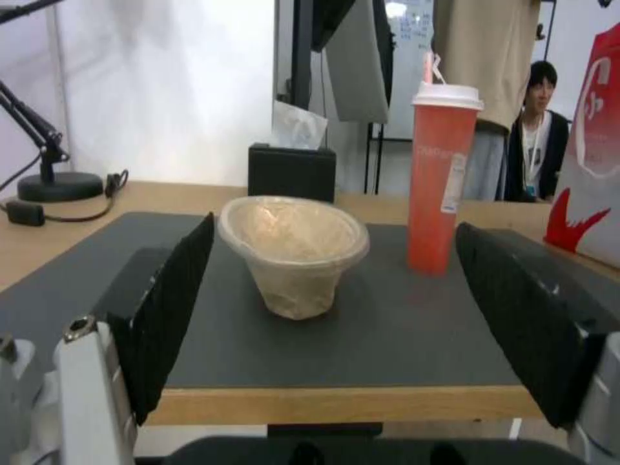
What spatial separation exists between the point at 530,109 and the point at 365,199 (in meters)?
1.901

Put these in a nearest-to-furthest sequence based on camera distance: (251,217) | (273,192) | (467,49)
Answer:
(251,217) → (273,192) → (467,49)

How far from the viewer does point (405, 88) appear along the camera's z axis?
9.337 ft

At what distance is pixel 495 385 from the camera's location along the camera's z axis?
264mm

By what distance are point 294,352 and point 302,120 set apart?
0.518 meters

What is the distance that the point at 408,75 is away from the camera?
2.828 metres

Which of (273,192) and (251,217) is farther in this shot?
(273,192)

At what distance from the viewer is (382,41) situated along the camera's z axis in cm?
182.1

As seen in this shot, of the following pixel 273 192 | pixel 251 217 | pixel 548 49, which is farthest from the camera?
pixel 548 49

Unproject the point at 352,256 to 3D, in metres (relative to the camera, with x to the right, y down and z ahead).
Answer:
(0.037, 0.015, 0.268)

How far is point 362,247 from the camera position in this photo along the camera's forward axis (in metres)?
0.286

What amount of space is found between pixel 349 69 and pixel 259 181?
4.646 feet

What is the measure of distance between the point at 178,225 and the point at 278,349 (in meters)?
0.331

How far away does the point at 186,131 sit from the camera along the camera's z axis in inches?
32.72

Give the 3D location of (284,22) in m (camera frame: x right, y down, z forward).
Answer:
(-0.210, -1.348, 2.681)

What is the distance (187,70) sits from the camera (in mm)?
805

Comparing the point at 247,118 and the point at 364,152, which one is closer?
the point at 247,118

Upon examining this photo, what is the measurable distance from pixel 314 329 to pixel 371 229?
0.318 m

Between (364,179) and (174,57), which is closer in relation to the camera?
(174,57)

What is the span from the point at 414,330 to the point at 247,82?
67.5cm

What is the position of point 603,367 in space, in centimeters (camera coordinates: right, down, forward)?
(7.0, 2.4, 7.3)

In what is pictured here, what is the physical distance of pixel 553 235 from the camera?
1.936ft

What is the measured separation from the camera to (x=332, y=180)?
28.32 inches
